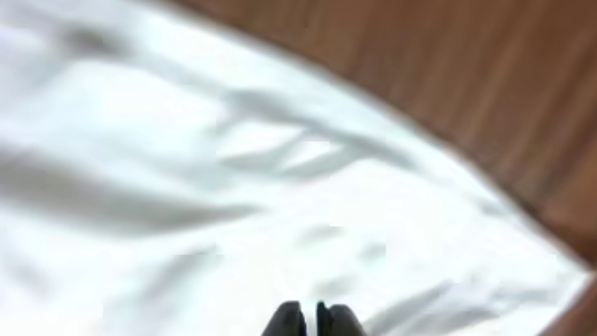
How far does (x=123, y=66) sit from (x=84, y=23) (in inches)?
0.64

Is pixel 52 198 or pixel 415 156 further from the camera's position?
pixel 52 198

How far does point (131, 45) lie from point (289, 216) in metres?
0.070

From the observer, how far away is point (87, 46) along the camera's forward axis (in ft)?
0.557

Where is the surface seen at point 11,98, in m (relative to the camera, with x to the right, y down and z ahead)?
(-0.091, -0.023, 0.186)

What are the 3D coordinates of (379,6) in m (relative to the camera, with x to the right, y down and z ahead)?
(0.021, -0.042, 0.144)

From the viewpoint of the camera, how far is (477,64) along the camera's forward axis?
0.479 ft

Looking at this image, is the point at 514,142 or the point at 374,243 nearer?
the point at 514,142

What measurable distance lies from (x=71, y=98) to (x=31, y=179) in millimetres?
39

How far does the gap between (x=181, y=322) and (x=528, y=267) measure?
0.404ft

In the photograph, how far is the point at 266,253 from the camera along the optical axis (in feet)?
0.633

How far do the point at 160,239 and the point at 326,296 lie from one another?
0.059 meters

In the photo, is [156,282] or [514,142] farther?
[156,282]

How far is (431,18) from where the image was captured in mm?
143

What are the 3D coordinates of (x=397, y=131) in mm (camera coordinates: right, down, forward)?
(28, -10, 160)

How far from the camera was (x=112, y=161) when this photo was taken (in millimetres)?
189

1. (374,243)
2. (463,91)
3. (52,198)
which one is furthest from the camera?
(52,198)

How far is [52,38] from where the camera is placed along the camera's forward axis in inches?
6.74

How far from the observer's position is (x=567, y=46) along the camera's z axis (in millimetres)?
138

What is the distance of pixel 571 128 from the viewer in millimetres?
148

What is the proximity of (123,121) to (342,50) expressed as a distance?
73mm

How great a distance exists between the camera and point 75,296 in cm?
22.3

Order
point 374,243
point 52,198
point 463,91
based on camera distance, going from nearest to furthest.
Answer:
1. point 463,91
2. point 374,243
3. point 52,198
